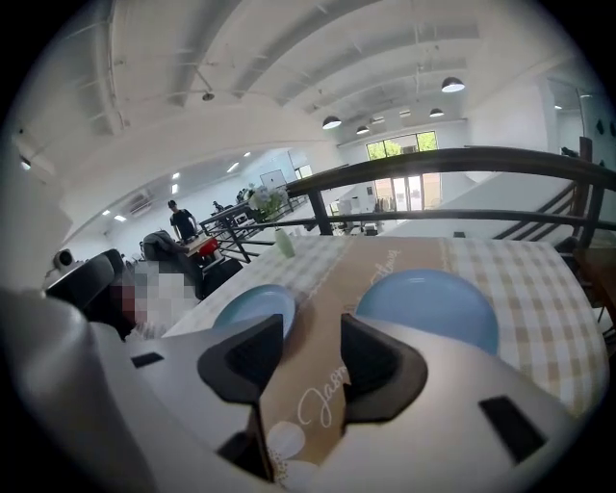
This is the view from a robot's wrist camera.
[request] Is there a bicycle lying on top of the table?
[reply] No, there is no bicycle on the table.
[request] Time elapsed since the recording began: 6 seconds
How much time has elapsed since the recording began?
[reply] 6 seconds.
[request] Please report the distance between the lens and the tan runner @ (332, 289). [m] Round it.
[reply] 0.4
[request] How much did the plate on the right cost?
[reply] The price of the plate cannot be determined from the photo.
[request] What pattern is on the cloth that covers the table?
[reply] A checkered pattern.
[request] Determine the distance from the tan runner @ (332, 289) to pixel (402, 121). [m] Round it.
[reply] 7.1
